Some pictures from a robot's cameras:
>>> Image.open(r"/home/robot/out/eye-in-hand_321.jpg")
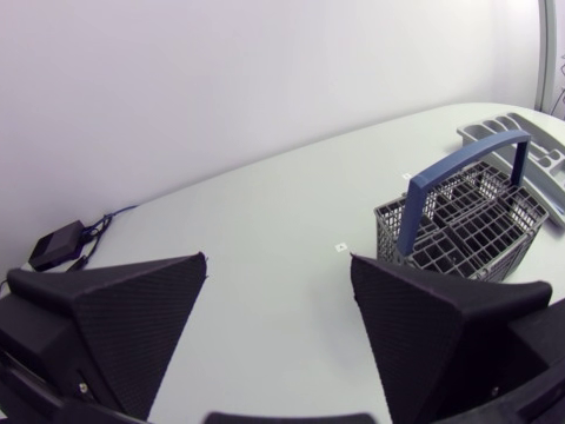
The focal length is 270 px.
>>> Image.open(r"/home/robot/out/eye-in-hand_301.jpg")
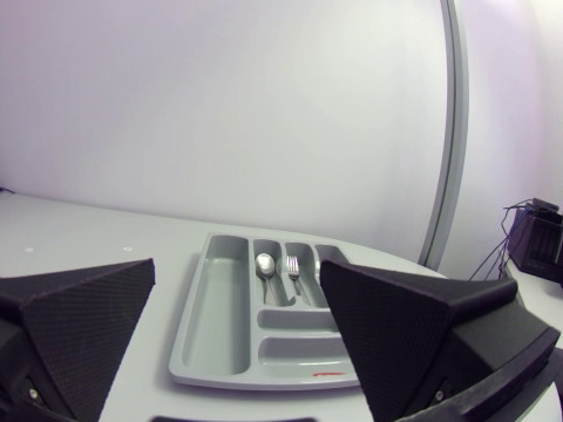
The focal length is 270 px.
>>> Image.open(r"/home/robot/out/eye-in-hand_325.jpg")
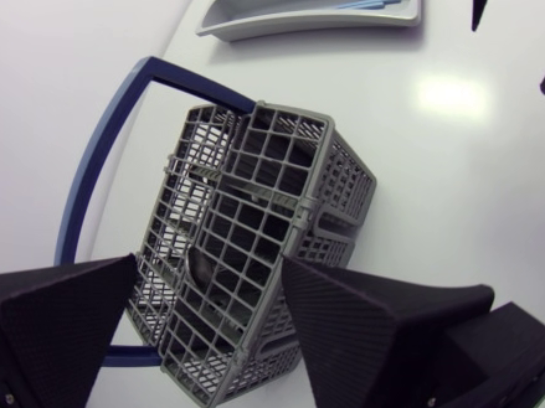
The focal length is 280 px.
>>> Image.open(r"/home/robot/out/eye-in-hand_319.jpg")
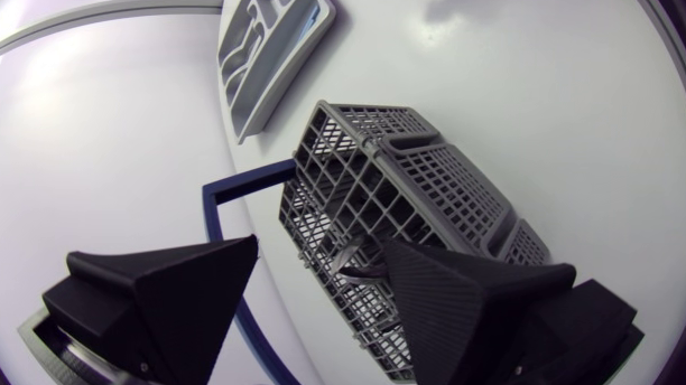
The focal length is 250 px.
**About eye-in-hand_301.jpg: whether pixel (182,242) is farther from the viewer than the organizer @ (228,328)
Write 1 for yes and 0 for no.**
1

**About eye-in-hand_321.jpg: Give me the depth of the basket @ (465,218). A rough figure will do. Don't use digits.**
Two hundred sixty-six millimetres.

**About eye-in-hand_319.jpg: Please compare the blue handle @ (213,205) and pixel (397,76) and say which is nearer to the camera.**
The blue handle @ (213,205).

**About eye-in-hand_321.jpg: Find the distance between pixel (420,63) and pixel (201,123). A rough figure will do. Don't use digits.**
Six hundred eighty millimetres.

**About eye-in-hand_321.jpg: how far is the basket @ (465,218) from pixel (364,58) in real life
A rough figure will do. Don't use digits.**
Five hundred fifty-seven millimetres.

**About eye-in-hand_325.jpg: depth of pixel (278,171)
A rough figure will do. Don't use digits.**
One hundred eighty-two millimetres.

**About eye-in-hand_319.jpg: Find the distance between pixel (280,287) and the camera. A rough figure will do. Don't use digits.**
Six hundred fifty-eight millimetres.

